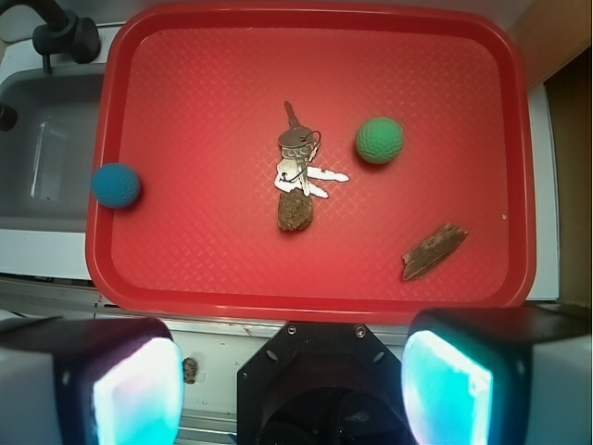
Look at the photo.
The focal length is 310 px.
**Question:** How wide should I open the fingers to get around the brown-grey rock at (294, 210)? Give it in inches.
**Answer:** 1.3 in.

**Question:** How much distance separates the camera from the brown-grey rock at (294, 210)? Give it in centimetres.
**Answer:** 29.0 cm.

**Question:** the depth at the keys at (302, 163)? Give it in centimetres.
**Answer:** 30.1 cm.

